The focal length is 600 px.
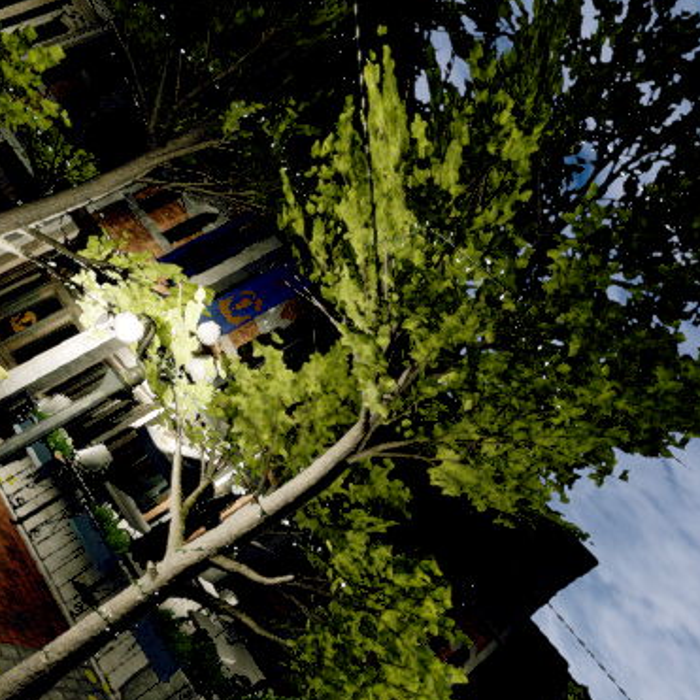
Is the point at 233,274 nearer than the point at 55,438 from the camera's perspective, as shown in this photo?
No

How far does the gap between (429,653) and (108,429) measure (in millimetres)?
10767

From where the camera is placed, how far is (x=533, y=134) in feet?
14.4

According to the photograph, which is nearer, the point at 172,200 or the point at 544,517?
the point at 544,517

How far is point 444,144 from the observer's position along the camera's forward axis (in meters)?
4.58

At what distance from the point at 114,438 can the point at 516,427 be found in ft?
35.1

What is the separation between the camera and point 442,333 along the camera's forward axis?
4.65 meters

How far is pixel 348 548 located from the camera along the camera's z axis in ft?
15.0

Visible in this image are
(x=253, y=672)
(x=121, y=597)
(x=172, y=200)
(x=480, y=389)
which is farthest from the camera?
(x=253, y=672)

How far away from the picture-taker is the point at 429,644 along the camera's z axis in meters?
23.1

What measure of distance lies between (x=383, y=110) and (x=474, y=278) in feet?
5.96

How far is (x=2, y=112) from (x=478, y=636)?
2249cm

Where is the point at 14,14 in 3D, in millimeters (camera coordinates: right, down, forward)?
(-7283, -7415, 15791)

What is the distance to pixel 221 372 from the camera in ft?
18.6

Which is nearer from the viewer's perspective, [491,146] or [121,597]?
[491,146]

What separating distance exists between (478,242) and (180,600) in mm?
12874

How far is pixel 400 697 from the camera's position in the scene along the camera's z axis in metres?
4.59

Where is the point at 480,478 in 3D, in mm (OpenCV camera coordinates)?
(1221, 1187, 5383)

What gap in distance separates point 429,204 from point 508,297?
124 centimetres

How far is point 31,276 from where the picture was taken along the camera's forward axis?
12.9m

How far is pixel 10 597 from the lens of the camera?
26.2ft

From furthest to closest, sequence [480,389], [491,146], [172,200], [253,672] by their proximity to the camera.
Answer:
[253,672] > [172,200] > [480,389] > [491,146]

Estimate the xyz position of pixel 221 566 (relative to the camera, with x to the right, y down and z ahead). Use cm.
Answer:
(-111, 195, 548)
